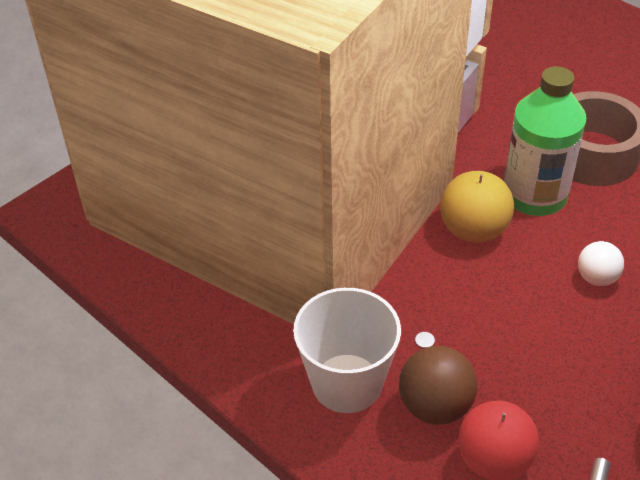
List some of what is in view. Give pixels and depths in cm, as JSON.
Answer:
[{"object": "cup", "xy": [347, 344], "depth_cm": 89.5}]

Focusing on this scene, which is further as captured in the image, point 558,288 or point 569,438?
point 558,288

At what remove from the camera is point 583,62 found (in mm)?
1196

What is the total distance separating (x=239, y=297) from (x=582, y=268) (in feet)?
1.083

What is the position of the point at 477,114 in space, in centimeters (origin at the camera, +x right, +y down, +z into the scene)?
(18.1, -14.4, 113.5)

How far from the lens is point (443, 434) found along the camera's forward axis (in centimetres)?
84.8

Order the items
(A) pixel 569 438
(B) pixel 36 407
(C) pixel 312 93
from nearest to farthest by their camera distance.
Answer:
(C) pixel 312 93 → (A) pixel 569 438 → (B) pixel 36 407

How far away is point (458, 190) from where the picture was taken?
963 mm

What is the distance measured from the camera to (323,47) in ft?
2.243

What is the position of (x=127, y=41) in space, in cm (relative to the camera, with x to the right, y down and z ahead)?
(-15.4, -15.9, 78.9)

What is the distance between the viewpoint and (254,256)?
893mm

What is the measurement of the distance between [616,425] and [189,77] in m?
0.466

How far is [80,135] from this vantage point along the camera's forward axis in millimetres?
922

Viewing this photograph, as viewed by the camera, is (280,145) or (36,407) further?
(36,407)

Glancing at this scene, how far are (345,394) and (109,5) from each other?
14.57 inches

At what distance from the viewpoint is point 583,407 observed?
86.4 cm

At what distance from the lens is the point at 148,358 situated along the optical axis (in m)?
0.927

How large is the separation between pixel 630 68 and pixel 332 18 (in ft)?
1.981
